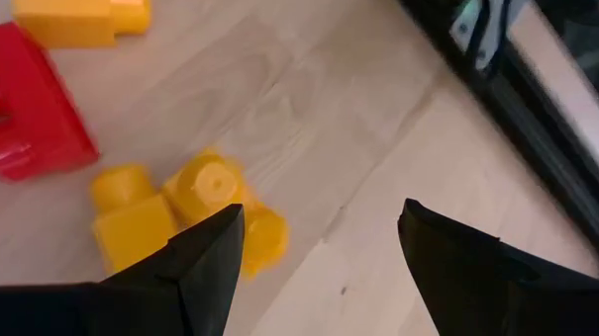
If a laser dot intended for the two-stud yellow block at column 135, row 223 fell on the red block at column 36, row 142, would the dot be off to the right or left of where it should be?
left

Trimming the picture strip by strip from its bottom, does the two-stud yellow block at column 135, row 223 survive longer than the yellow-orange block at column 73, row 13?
no

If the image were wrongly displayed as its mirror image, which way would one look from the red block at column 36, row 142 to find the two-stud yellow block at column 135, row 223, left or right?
left

